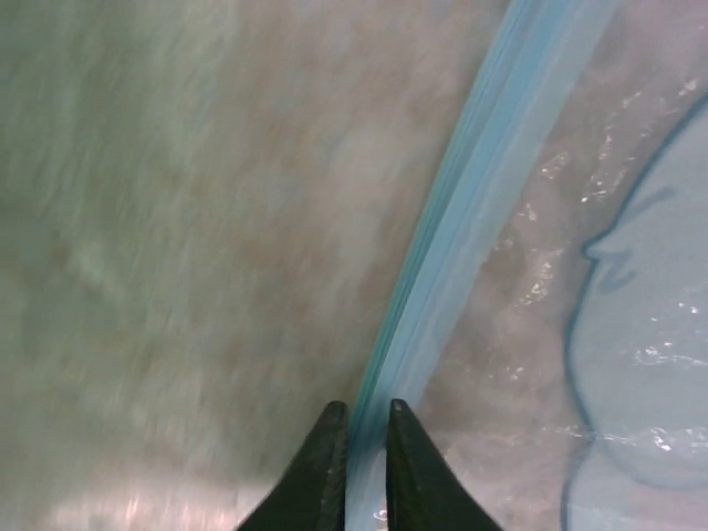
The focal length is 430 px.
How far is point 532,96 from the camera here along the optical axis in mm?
96

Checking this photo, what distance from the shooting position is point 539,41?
0.313 feet

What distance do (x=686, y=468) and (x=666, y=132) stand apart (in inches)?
3.22

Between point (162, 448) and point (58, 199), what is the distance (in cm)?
5.8

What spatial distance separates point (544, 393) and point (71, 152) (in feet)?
0.387

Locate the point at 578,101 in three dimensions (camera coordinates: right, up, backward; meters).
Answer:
(0.050, 0.037, -0.097)

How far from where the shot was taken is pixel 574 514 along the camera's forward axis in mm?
105

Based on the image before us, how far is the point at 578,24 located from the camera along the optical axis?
96 millimetres

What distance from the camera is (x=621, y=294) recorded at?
10.1 cm

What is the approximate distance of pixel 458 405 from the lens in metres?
0.100

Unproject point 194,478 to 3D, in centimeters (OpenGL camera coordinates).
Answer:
(-3.7, -4.8, -9.7)

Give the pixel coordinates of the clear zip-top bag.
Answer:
[631,332]

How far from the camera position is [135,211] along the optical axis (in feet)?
0.301

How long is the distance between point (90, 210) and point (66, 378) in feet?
0.121

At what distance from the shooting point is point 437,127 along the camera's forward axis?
9.5 centimetres
